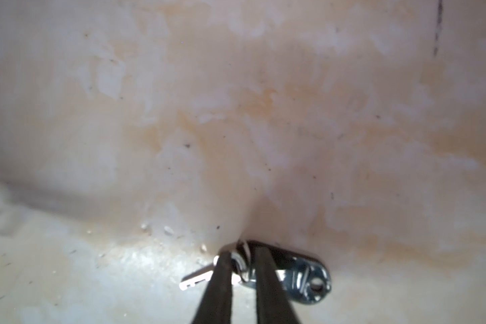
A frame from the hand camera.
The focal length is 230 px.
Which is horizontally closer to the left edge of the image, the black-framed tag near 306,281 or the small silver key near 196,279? the small silver key
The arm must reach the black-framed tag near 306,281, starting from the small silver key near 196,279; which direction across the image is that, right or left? right
